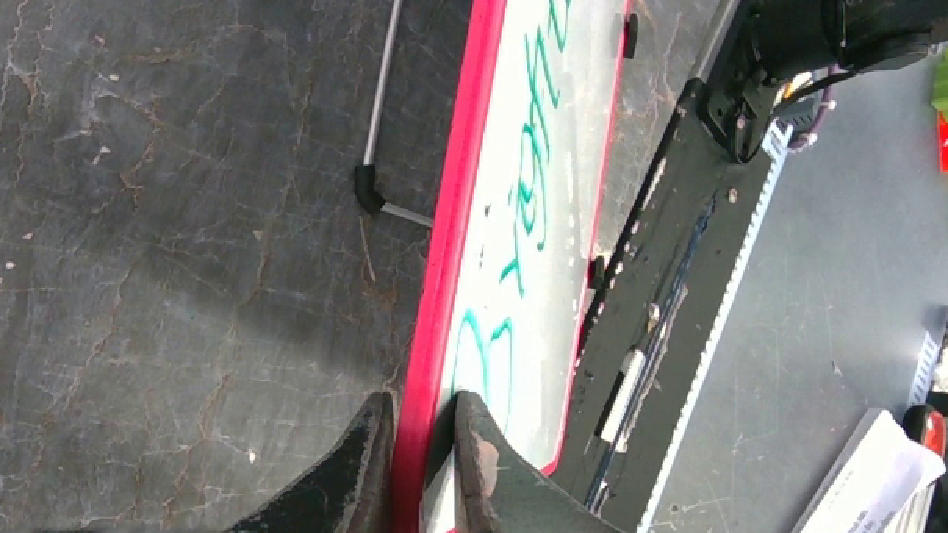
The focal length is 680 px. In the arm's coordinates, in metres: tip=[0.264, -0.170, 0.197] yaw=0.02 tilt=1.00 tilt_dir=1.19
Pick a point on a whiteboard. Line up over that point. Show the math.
Whiteboard: at (501, 310)
Where the gripper would land: (209, 366)
Error right in the picture ≈ 0.027 m
Error up in the picture ≈ 0.022 m
Picture right, in the arm's axes = (cos(yaw), sin(yaw)) = (cos(0.02), sin(0.02)) = (1.000, 0.020)
Picture up, in the arm's axes = (-sin(yaw), cos(yaw)) = (-0.020, 1.000)
Move = error right × picture right + error up × picture up = 0.027 × (1.000, 0.020) + 0.022 × (-0.020, 1.000) = (0.027, 0.023) m
Goal = tip + move = (0.264, -0.170) + (0.027, 0.023) = (0.291, -0.147) m
Length of the move = √(0.027² + 0.023²) = 0.035 m
Lined up before moving (within 0.02 m)? 0.035 ≥ 0.02, so no
